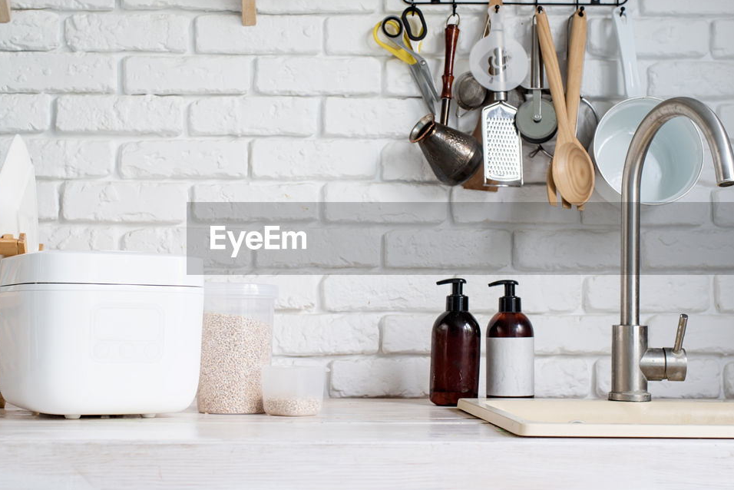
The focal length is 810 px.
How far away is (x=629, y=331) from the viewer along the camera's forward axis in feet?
4.30

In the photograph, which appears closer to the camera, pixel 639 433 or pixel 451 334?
pixel 639 433

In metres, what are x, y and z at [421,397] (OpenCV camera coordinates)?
(0.10, 0.28, 1.48)

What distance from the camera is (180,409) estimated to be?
1094 millimetres

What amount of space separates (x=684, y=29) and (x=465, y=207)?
1.78 feet

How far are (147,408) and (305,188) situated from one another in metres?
0.57

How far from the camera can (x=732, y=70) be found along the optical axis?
5.15 feet

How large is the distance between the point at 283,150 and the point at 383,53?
0.86 ft

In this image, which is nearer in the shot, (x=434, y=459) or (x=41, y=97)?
(x=434, y=459)

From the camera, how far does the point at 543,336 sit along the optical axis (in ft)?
5.01

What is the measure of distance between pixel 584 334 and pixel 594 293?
0.26 ft

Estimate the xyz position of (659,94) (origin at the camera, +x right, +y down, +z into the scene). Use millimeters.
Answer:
(553, -284, 1556)

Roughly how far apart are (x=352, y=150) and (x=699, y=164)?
24.2 inches

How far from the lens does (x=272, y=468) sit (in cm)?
88

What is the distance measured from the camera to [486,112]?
4.85 ft

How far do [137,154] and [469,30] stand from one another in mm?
662

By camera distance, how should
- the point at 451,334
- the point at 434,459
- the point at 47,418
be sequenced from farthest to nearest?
the point at 451,334 → the point at 47,418 → the point at 434,459

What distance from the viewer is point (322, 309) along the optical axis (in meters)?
1.50

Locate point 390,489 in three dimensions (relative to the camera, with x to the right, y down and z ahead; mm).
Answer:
(25, 266, 888)

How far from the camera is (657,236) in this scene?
1.55 m

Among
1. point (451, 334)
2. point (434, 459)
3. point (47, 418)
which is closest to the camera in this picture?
point (434, 459)

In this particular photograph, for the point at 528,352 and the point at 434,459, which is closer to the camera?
the point at 434,459

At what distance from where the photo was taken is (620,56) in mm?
1529
